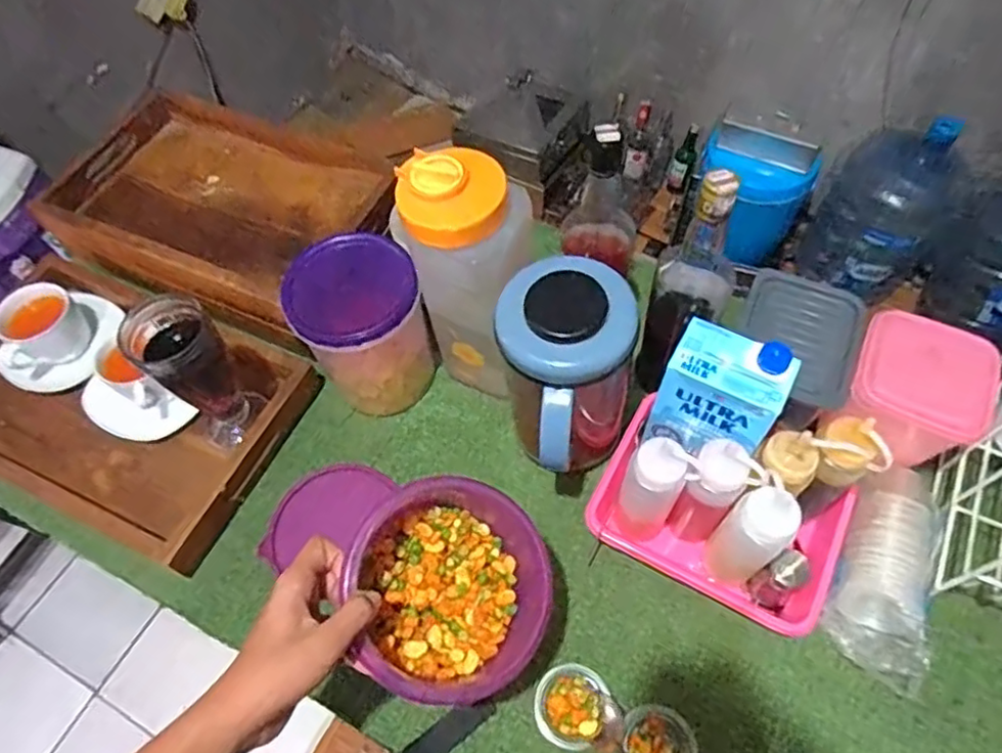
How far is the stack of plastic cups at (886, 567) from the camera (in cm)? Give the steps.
Edge pixels: (911, 469), (896, 692)
True span ≈ 20.5 cm
Span in pixels = √((911 - 896)² + (692 - 469)²) = 224 px
Focal length ≈ 650 px
Depth = focal length · true span / span in pixels = 650 · 20.5 / 224 = 59.5 cm
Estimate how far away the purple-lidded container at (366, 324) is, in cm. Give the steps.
Edge pixels: (363, 232), (363, 414)
True span ≈ 19.3 cm
Span in pixels = 414 - 232 = 182 px
Depth = focal length · true span / span in pixels = 650 · 19.3 / 182 = 68.9 cm
